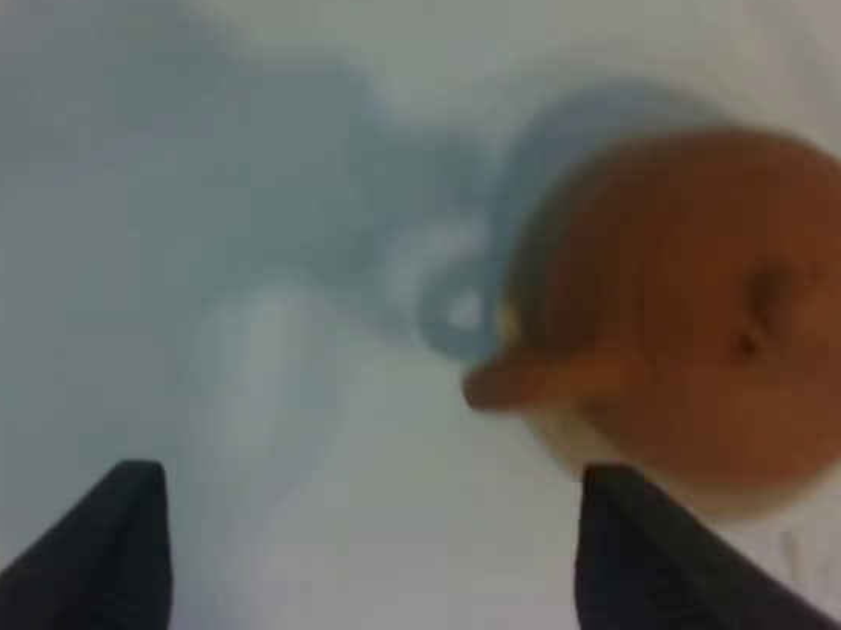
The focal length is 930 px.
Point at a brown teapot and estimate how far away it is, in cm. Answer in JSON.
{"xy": [689, 337], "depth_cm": 20.9}
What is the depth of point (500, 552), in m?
0.266
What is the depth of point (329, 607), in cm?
26.7
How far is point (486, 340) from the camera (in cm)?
27.1
